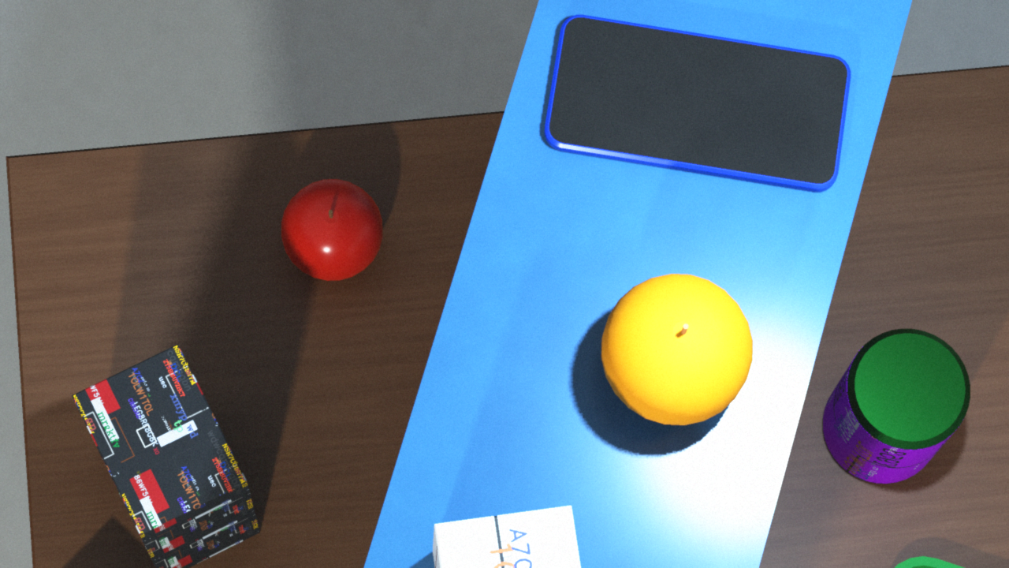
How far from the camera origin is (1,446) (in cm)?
269.0

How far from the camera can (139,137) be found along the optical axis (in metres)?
2.775

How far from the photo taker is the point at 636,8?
143.8 centimetres

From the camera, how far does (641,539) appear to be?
4.483ft

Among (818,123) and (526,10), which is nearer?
(818,123)

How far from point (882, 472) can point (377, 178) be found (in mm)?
371

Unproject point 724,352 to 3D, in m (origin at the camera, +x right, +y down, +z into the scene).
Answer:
(0.102, 0.032, 1.329)

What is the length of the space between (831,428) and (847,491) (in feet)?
0.161

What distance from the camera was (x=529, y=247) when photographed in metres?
1.403

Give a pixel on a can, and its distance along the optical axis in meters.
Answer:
(895, 405), 1.698 meters

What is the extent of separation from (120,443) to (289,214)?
8.71 inches

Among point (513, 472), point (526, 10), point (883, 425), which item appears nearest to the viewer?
point (513, 472)

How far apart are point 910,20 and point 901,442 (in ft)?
3.960

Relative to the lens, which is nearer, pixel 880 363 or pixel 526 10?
pixel 880 363

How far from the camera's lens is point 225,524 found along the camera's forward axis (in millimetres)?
1702

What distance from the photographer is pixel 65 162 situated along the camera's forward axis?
6.020ft

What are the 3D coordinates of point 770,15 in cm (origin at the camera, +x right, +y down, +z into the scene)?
(13.4, -13.5, 143.9)

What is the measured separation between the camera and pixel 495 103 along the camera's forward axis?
2.797 metres
